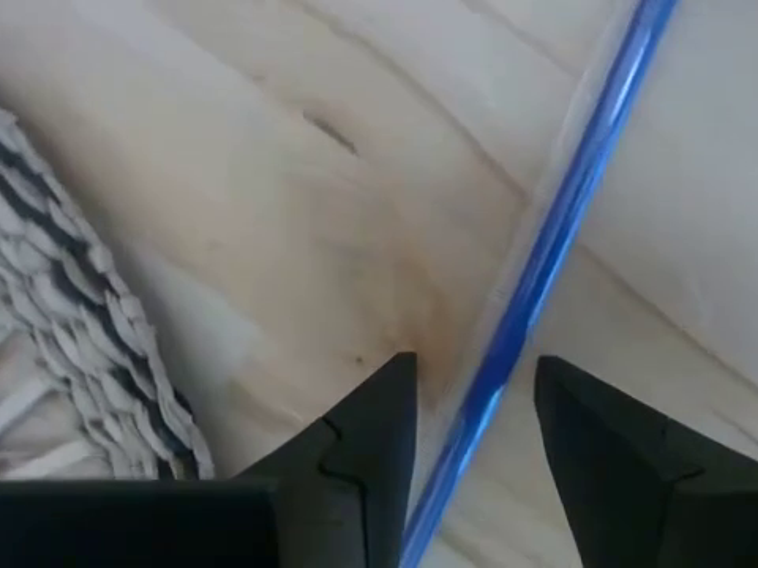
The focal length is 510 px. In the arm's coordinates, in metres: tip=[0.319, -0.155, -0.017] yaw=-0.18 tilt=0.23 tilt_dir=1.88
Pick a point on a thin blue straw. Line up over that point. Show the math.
Thin blue straw: pixel (556, 253)
Spot straight below the gripper: (480, 375)
Offset right in the image ≈ 0.014 m
Offset up in the image ≈ 0.026 m
Image right, in the arm's axes = (cos(yaw), sin(yaw)) = (cos(-0.18), sin(-0.18)) = (0.984, -0.179)
Image up, in the arm's axes = (-sin(yaw), cos(yaw)) = (0.179, 0.984)
Move = offset right · image right + offset up · image up = 0.014 · (0.984, -0.179) + 0.026 · (0.179, 0.984) = (0.018, 0.023) m
New position = tip + move = (0.319, -0.155) + (0.018, 0.023) = (0.337, -0.132) m
Distance to move = √(0.018² + 0.023²) = 0.029 m
Lined up to begin with (within 0.02 m)? 0.029 ≥ 0.02, so no
